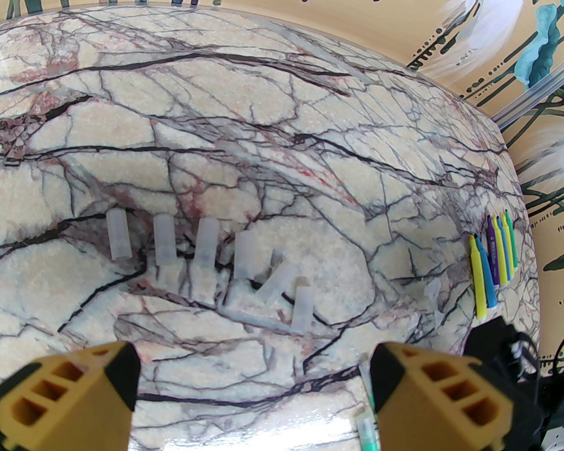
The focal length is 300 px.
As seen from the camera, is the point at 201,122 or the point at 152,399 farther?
the point at 201,122

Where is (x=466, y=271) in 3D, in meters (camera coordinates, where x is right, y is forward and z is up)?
(0.285, 0.312, -0.074)

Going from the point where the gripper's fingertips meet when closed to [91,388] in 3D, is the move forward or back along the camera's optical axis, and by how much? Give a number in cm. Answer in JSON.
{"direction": "back", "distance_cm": 3.3}

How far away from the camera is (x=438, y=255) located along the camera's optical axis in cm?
29.9

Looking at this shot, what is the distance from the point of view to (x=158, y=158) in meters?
0.230

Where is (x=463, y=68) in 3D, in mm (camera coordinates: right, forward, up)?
(445, 437, 316)

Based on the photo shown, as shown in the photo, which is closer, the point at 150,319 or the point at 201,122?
the point at 150,319

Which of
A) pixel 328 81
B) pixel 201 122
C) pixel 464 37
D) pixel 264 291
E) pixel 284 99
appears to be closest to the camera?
pixel 264 291

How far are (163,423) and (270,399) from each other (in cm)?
8.6

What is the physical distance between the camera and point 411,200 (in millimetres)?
309

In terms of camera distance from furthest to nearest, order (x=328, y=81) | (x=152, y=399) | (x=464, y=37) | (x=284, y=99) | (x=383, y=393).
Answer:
(x=464, y=37) > (x=328, y=81) > (x=284, y=99) > (x=152, y=399) > (x=383, y=393)

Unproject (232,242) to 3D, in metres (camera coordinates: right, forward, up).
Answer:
(-0.018, 0.229, -0.020)

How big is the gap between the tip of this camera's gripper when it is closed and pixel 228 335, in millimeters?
121

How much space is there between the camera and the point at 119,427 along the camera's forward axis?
0.220ft

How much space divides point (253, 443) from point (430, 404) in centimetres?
18.9

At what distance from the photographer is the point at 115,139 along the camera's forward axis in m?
0.223

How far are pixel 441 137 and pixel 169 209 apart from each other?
16.30 inches

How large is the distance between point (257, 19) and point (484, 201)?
0.462 meters

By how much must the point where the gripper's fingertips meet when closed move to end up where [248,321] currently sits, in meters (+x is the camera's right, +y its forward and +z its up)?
(-0.001, 0.120, -0.033)

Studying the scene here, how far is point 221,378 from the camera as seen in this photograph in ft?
0.628

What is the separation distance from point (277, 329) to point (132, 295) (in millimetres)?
112

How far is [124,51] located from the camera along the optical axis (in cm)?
25.4

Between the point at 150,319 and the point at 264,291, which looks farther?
the point at 264,291

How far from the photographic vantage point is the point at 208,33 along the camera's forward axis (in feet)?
0.976

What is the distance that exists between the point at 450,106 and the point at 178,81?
49.9 cm

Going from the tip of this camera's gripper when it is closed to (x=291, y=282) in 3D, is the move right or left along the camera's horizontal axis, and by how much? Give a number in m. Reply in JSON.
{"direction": "right", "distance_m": 0.033}

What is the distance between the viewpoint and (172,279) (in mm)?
205
